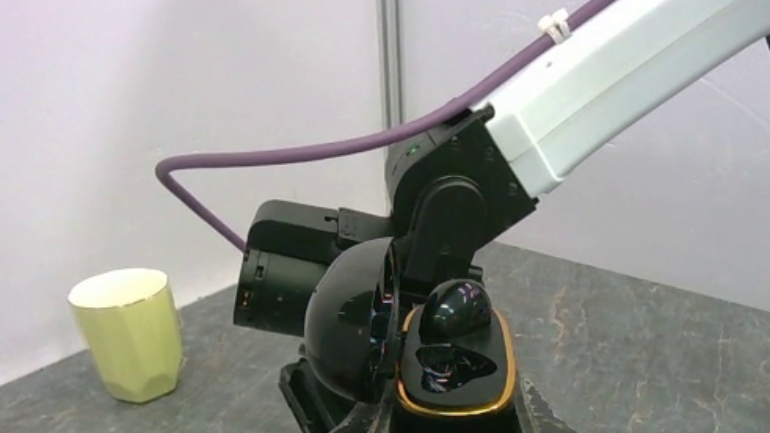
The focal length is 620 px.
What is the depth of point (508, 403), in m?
0.11
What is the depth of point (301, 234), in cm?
31.7
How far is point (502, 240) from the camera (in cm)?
99.5
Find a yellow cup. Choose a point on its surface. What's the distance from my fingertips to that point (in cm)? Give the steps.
Where the fingertips would meet: at (458, 387), depth ≈ 14.9 cm
Yellow cup: at (123, 308), depth ≈ 53.0 cm
Ahead = object depth - fingertip depth = 53.0 - 14.9 = 38.1 cm
Right of the fingertips ≈ -29.6 cm
Down from the fingertips ≈ -2.0 cm
Distance = sqrt(ahead^2 + right^2 + down^2) = sqrt(38.1^2 + (-29.6)^2 + (-2.0)^2) = 48.3 cm
